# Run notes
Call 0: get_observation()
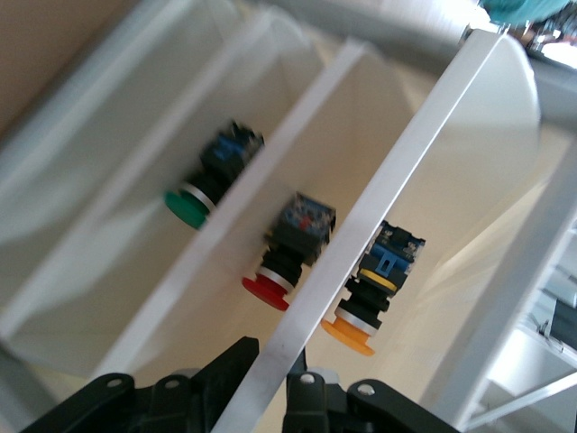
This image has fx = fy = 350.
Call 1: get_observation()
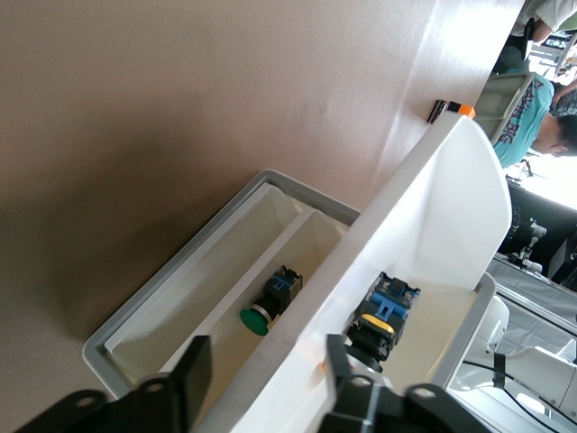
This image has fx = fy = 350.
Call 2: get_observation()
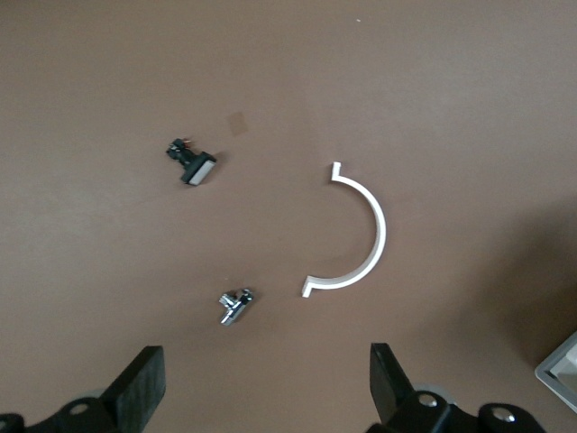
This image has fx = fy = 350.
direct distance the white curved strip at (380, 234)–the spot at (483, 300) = 18.8 cm
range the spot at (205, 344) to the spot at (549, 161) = 55.9 cm
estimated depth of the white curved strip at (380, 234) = 48.1 cm
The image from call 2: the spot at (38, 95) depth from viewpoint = 48.8 cm
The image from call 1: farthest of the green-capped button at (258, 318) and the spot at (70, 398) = the green-capped button at (258, 318)
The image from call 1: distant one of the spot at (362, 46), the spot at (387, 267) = the spot at (362, 46)
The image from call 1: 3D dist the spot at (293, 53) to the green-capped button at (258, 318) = 29.7 cm
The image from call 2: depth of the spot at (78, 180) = 50.1 cm
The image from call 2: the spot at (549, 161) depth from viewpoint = 48.1 cm
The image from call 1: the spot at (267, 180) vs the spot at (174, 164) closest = the spot at (174, 164)
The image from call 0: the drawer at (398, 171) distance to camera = 13.7 cm
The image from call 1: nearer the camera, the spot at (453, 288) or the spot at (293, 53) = the spot at (453, 288)
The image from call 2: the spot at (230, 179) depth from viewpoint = 49.5 cm
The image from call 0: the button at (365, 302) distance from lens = 19.8 cm
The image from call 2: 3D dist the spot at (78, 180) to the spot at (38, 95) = 13.0 cm
